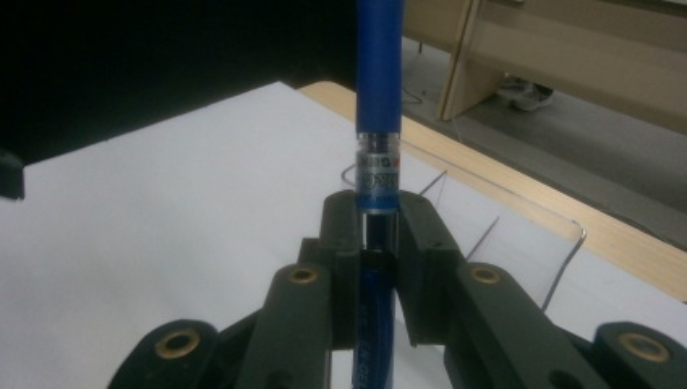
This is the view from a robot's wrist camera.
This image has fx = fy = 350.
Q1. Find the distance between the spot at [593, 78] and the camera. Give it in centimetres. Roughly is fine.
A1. 128 cm

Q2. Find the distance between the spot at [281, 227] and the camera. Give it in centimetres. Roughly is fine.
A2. 32 cm

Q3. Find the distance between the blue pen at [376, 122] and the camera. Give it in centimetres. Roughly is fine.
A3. 9 cm

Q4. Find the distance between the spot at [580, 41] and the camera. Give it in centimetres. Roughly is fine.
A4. 126 cm

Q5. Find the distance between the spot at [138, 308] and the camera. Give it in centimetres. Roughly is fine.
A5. 25 cm

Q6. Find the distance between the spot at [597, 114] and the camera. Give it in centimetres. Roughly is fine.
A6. 196 cm

